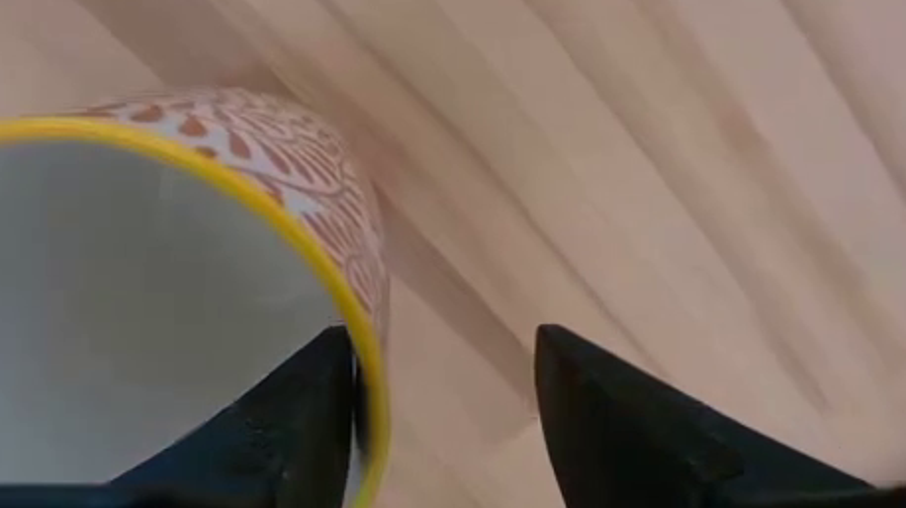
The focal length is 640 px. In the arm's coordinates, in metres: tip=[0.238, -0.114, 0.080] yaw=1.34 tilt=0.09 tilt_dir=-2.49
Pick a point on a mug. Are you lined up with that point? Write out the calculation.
Mug: at (186, 254)
Spot straight below the gripper: (447, 210)
Gap right in the image ≈ -0.076 m
Gap up in the image ≈ -0.010 m
Image right, in the arm's axes = (cos(yaw), sin(yaw)) = (cos(1.34), sin(1.34)) = (0.229, 0.973)
Image up, in the arm's axes = (-sin(yaw), cos(yaw)) = (-0.973, 0.229)
Move = gap right · image right + gap up · image up = -0.076 · (0.229, 0.973) + (-0.010) · (-0.973, 0.229) = (-0.008, -0.076) m
Target = tip + move = (0.238, -0.114) + (-0.008, -0.076) = (0.230, -0.190) m
Distance to move = √((-0.008)² + (-0.076)²) = 0.076 m
Lined up (within 0.02 m)? 0.076 ≥ 0.02, so no
